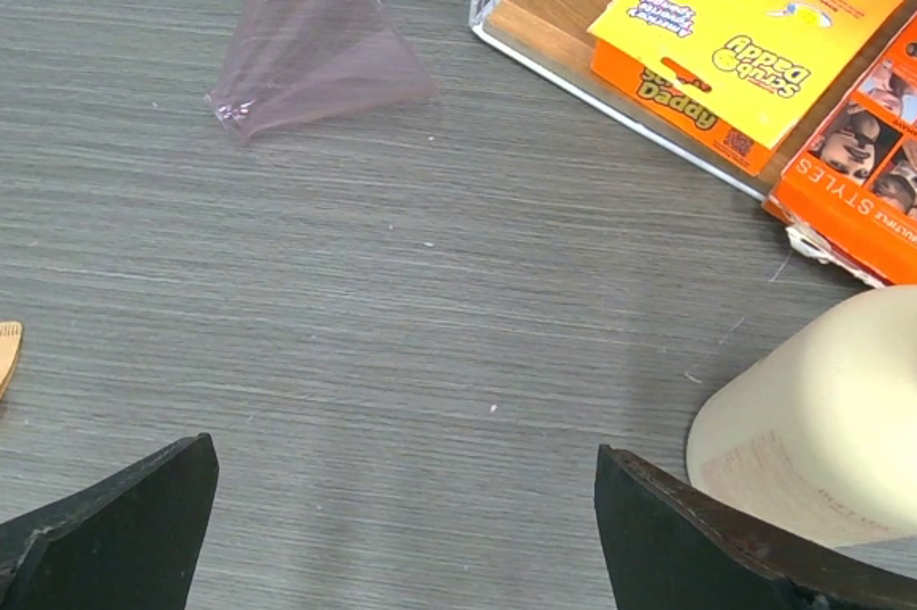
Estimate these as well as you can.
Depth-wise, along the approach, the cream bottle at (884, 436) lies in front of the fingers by 3 cm.
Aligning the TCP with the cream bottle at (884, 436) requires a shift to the right.
